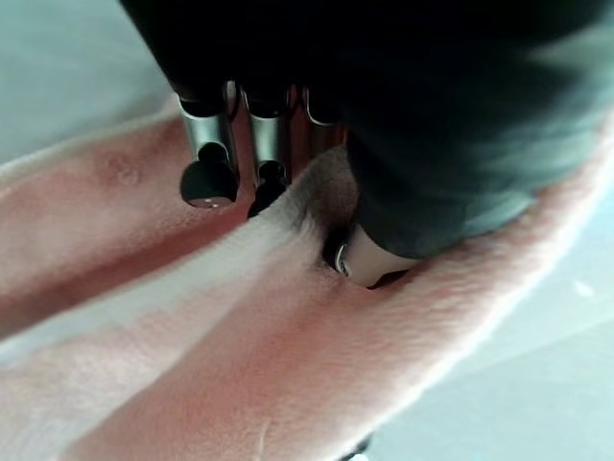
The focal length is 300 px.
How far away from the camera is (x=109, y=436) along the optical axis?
132 millimetres

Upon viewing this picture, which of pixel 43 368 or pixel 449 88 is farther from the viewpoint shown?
pixel 43 368

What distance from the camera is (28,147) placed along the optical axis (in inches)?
5.91

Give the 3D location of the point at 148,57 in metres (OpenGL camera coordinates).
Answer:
(-0.080, 0.092, -0.146)

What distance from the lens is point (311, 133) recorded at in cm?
12.7

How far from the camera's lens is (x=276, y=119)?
0.402 feet

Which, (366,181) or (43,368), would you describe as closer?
(366,181)

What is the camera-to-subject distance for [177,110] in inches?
6.16

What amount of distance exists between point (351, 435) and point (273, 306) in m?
0.06

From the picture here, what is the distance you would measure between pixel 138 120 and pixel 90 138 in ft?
0.08

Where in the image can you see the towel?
(240,336)

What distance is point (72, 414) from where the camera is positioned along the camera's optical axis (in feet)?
0.44

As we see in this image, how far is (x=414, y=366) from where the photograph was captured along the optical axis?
105mm

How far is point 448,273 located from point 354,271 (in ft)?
0.10

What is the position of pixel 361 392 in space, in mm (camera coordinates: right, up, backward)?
(17, -53, -110)

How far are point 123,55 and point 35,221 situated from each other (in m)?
0.09

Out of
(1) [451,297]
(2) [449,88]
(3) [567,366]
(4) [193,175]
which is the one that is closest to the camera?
(2) [449,88]

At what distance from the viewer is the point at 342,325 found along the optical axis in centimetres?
12.2
